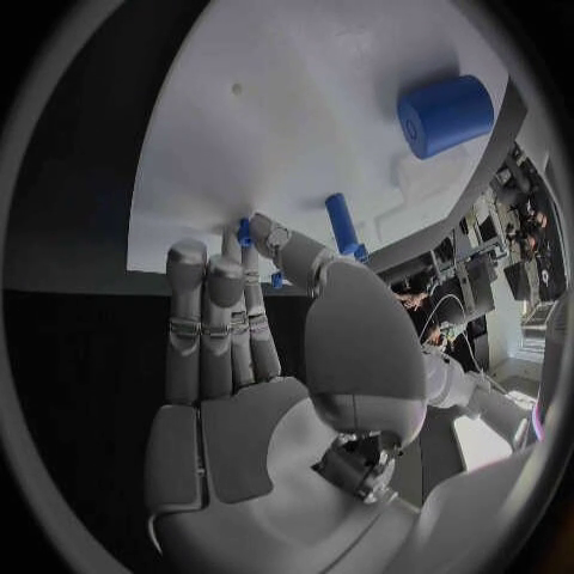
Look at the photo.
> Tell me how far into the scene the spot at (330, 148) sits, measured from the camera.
8.9 centimetres
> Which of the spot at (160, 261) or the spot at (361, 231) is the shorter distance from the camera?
the spot at (160, 261)
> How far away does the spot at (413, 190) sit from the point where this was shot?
13.7 centimetres
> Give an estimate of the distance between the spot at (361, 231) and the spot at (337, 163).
13.3 centimetres
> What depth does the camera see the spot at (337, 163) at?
10.0 centimetres
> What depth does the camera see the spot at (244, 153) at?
7.8 centimetres
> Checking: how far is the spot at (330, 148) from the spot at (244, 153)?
5.6 centimetres
